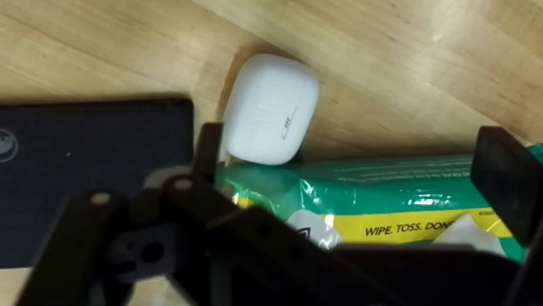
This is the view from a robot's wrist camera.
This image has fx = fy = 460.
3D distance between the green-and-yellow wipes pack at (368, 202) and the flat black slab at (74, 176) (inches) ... 6.4
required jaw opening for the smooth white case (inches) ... 1.9
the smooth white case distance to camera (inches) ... 9.8
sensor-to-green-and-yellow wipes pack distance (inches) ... 10.4
